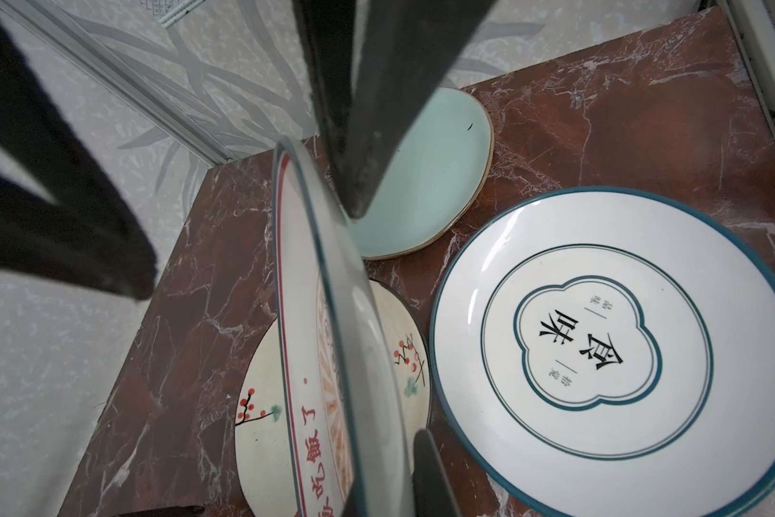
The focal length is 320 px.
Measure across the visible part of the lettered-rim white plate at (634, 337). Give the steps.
True size ≈ 19.5 cm
Edge pixels: (546, 514), (698, 212)
Size in the image = √((698 − 546)² + (514 − 212)²) = 338 px
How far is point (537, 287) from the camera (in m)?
0.244
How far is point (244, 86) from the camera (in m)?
0.493
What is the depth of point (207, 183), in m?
0.567
